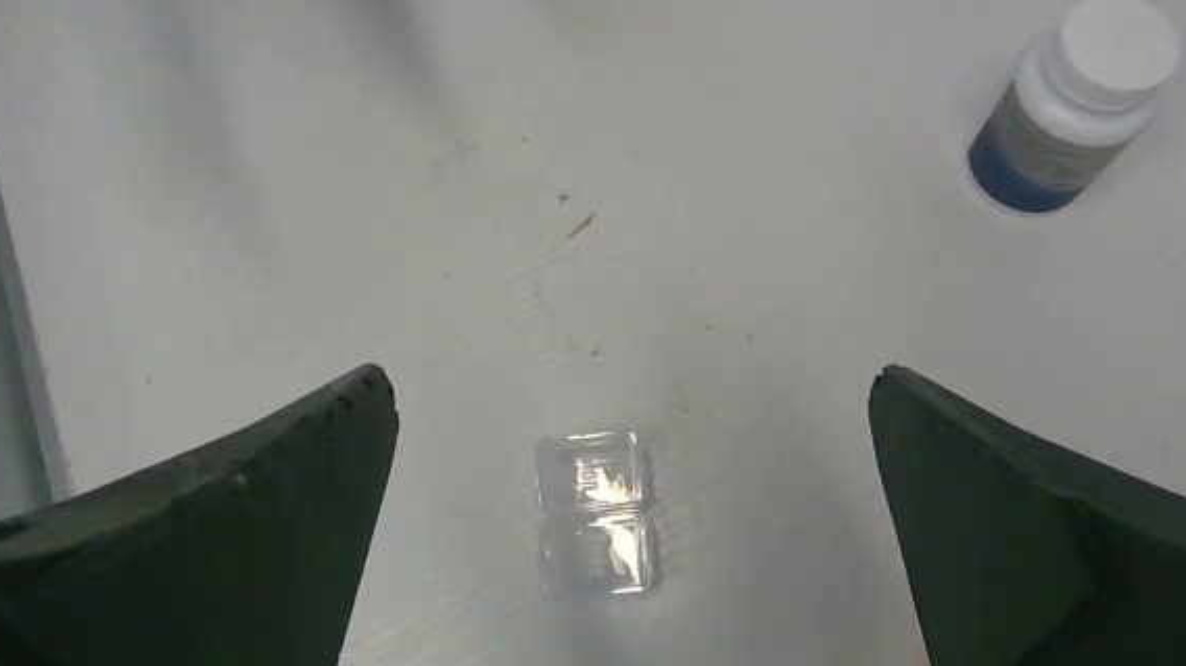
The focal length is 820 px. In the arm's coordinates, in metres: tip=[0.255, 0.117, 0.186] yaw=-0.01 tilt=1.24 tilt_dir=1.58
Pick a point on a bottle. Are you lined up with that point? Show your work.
Bottle: pixel (1078, 101)
Where the gripper would land if lowered vertically: (663, 494)
Error right in the picture ≈ 0.145 m
Error up in the picture ≈ 0.121 m
Picture right, in the arm's axes = (cos(yaw), sin(yaw)) = (cos(-0.01), sin(-0.01)) = (1.000, -0.010)
Picture up, in the arm's axes = (-sin(yaw), cos(yaw)) = (0.010, 1.000)
Move = error right · picture right + error up · picture up = 0.145 · (1.000, -0.010) + 0.121 · (0.010, 1.000) = (0.146, 0.120) m
New position = tip + move = (0.255, 0.117) + (0.146, 0.120) = (0.401, 0.237) m
Length of the move = √(0.146² + 0.120²) = 0.189 m
Lined up (within 0.02 m)? 0.189 ≥ 0.02, so no
